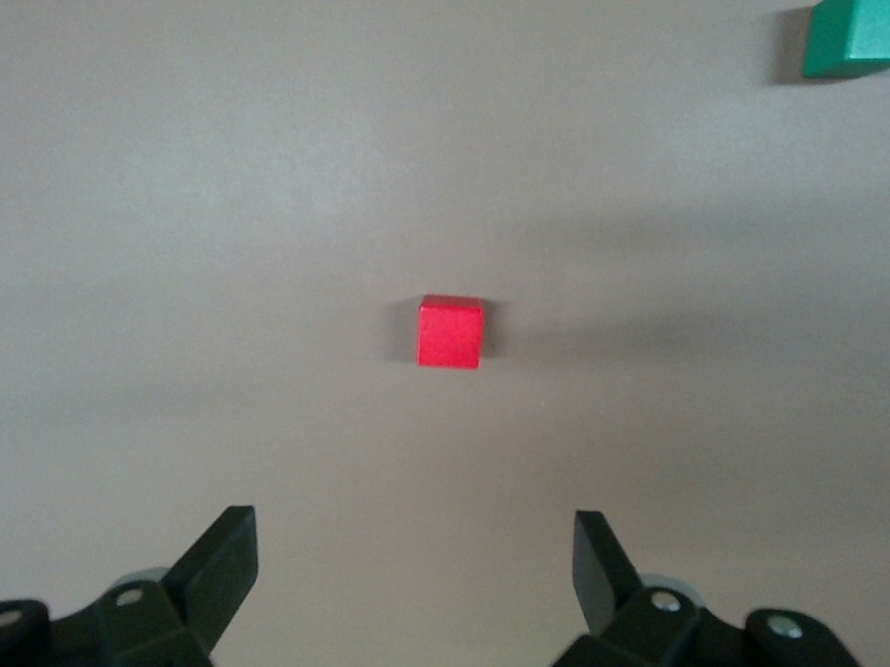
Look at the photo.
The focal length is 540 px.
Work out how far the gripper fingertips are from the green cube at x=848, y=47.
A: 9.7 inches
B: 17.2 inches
B: 17.2 inches
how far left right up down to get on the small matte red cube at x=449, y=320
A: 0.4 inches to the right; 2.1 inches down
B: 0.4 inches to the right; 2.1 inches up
B: 0.4 inches to the right; 2.1 inches up
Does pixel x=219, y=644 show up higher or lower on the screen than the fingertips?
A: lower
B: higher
A: lower
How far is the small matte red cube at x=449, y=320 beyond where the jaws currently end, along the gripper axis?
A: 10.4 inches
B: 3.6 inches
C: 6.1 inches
A: 10.4 inches
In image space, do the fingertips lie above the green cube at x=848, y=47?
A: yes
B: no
B: no
